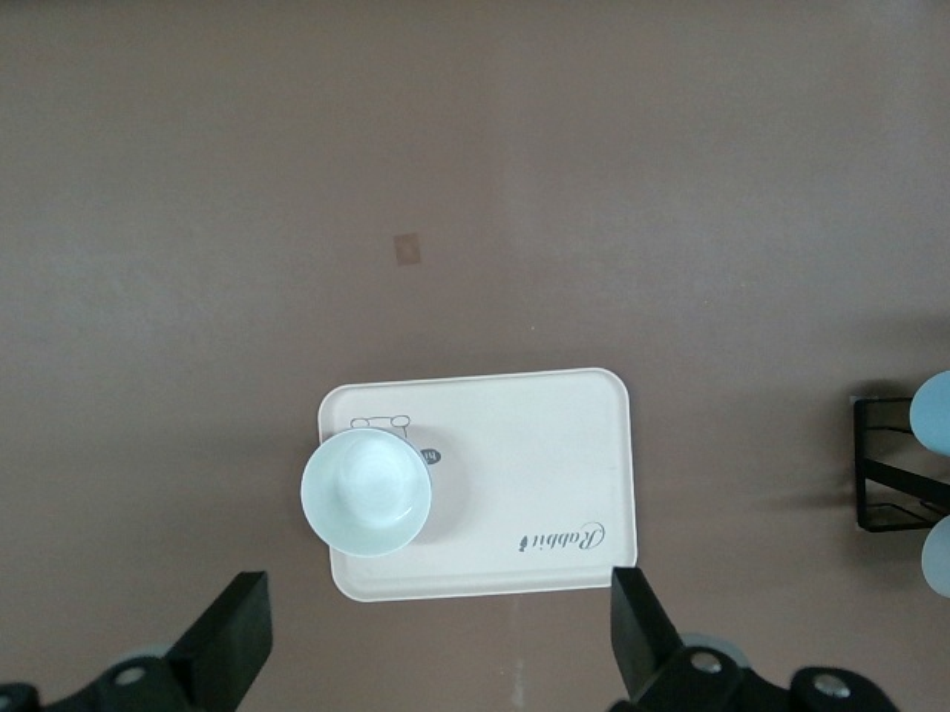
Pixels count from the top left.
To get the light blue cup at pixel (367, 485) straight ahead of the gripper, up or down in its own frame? down
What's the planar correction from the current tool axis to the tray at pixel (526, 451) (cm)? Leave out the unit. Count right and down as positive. (5.6, 6.2)
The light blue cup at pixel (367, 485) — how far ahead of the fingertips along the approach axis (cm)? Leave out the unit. 39.2
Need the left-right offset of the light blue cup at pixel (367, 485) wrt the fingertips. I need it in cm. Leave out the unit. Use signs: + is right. -10.0
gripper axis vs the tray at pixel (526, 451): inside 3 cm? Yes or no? No.
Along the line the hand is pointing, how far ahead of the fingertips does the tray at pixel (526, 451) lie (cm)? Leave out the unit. 40.6
